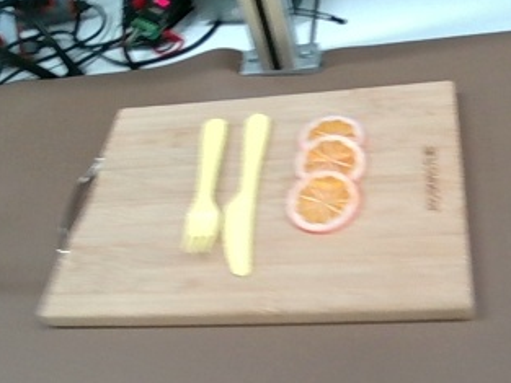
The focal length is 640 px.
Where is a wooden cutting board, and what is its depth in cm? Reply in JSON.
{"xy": [395, 264], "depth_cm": 46.2}
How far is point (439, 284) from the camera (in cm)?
44.6
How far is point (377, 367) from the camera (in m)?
0.429
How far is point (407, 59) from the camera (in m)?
0.632
